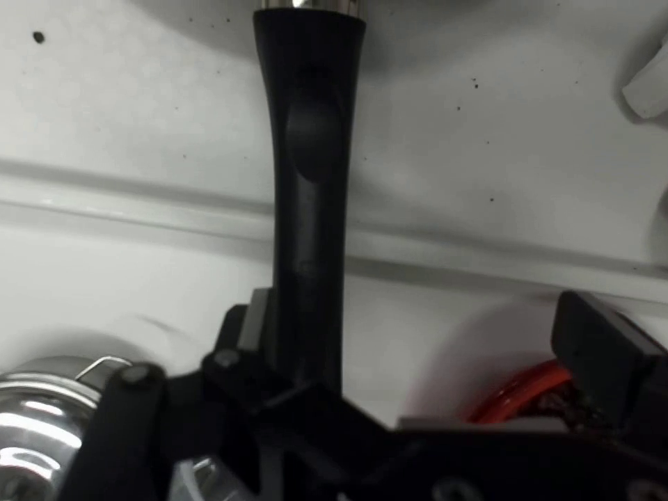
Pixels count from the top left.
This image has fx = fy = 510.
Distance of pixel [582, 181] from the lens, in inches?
approximately 10.6 in

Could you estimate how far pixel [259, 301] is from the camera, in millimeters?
approximately 145 mm

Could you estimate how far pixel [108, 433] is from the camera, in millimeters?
approximately 91 mm

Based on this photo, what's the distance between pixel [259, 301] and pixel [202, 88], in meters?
approximately 0.130 m

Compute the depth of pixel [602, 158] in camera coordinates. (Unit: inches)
approximately 10.5 in

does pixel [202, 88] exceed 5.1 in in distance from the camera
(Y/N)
Y

